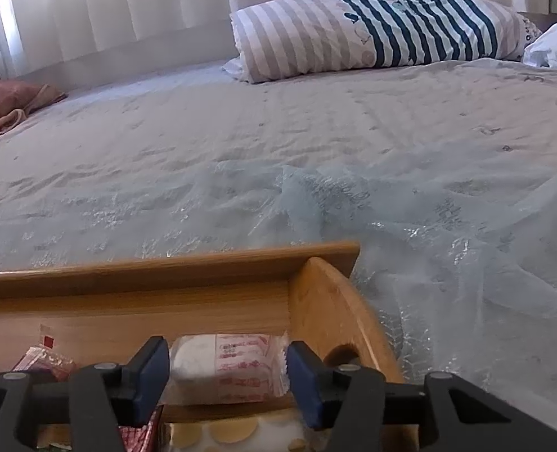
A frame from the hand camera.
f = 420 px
The z-distance from the camera to the spot at 253,289 is 23.0 centimeters.
Between the spot at 345,52 and the spot at 12,423, the one lying at greater depth is the spot at 345,52.
In camera coordinates, the spot at 157,90 has a depth of 100.7 centimeters.
The photo places the spot at 498,162 at a depth of 38.6 centimeters.
The z-distance from the camera to the spot at 442,430 is 6.5 centimeters.
The distance from the camera to the spot at 82,128 is 76.1 centimeters.
The real-world distance between the spot at 12,423 and the spot at 157,90 is approximately 105.6 centimeters.
